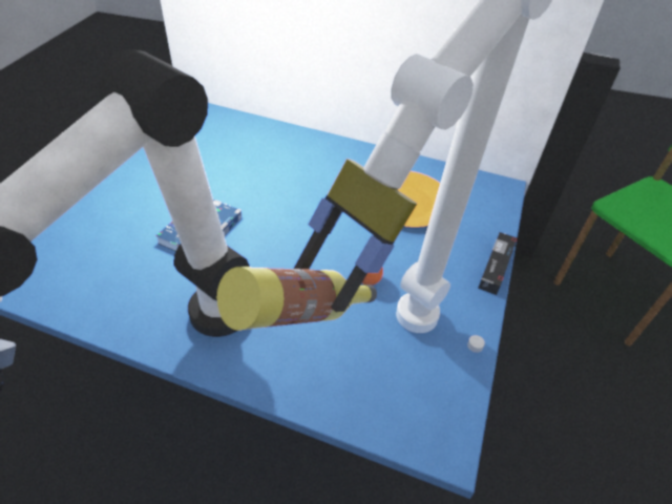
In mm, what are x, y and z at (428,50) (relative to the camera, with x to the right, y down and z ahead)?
(251, -544, 1348)

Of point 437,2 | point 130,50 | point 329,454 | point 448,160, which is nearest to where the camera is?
point 130,50

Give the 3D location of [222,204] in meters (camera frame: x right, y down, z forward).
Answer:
(-0.300, -0.126, 1.314)

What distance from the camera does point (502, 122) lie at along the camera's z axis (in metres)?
1.406

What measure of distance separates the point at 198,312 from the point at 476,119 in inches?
26.30

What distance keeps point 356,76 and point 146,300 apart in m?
0.870

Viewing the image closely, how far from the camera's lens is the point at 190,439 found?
1.693 meters

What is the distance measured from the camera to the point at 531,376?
6.353 ft

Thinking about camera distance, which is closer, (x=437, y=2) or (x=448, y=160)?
(x=448, y=160)

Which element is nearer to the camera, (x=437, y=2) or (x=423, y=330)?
(x=423, y=330)

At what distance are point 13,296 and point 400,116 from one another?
96.1 centimetres

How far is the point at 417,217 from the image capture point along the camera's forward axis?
53.08 inches

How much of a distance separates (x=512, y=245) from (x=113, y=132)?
954 mm

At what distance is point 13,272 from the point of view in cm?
65.9

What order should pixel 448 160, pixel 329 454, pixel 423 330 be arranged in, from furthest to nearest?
pixel 329 454 → pixel 423 330 → pixel 448 160

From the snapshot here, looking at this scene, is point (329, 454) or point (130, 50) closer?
point (130, 50)

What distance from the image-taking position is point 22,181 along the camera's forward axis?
63.6 cm

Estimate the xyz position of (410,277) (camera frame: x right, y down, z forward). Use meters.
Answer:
(0.152, 0.053, 1.022)

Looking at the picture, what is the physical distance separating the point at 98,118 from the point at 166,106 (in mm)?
90

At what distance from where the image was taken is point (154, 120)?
0.650 metres

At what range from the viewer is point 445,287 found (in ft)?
3.335

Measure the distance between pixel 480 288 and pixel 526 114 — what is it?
53.1 centimetres

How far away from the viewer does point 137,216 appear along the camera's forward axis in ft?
4.270
